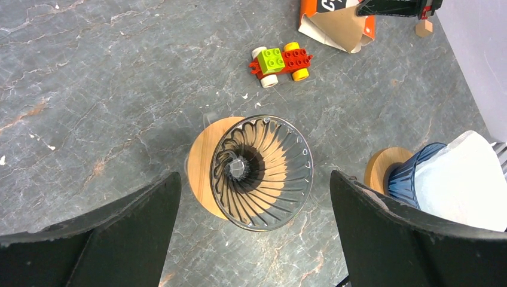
To center the gripper on the toy brick car at pixel <273, 63>, go left or right?
Answer:
right
Teleop check — nudging the hand 340 mm forward, would it still be short of the toy brick car at pixel <273, 63>?
Answer:
no
